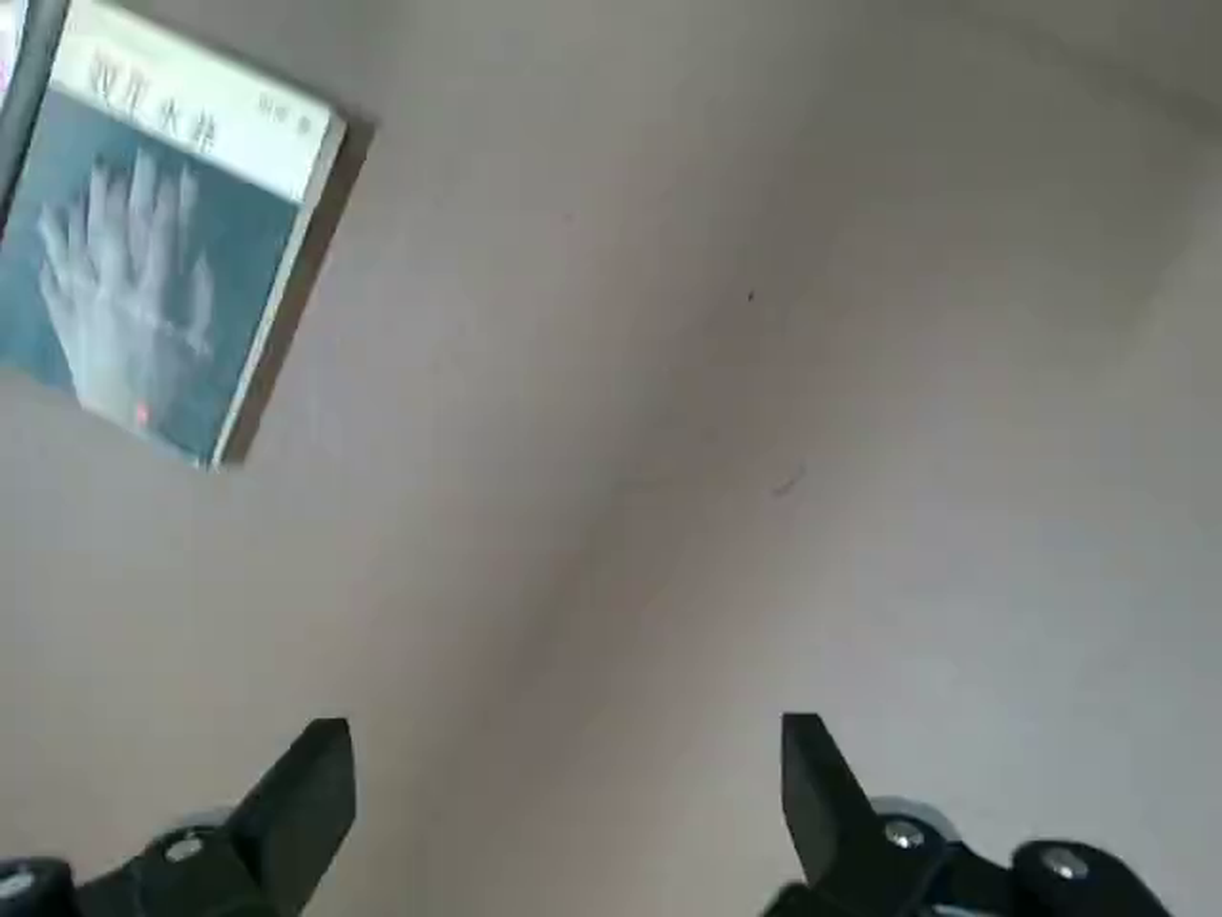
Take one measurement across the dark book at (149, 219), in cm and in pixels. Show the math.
Actual size ~ 21.3 cm
Endpoints: (81, 401), (213, 53)
Size in pixels = sqrt((213 - 81)**2 + (401 - 53)**2) = 372 px
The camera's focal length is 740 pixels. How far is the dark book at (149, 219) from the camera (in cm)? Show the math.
Depth = focal length * actual size / size in pixels = 740 * 21.3 / 372 = 42.4 cm
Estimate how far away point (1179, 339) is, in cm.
35.0
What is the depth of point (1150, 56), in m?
0.34
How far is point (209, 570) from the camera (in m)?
0.44
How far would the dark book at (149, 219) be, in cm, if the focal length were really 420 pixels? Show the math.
Depth = focal length * actual size / size in pixels = 420 * 21.3 / 372 = 24.0 cm
